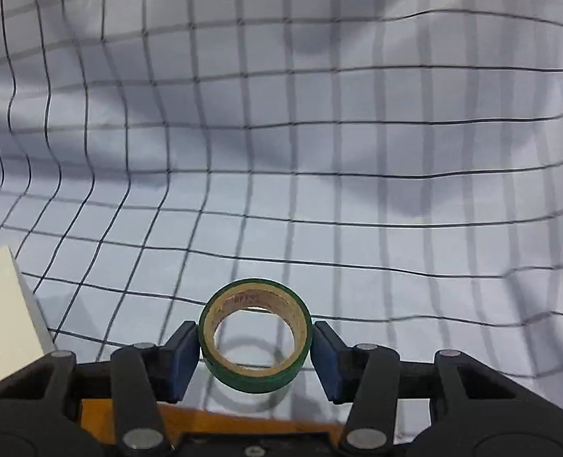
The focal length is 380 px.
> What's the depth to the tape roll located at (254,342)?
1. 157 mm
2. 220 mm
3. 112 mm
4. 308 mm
2.
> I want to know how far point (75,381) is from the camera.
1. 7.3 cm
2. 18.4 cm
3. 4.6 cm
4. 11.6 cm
1.
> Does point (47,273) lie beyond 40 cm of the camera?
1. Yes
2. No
2.
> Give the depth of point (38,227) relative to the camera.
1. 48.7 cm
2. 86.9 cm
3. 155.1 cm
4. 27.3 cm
4.
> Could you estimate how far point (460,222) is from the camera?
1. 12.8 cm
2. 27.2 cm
2.
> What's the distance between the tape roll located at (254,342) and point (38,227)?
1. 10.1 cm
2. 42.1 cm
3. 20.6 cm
3.
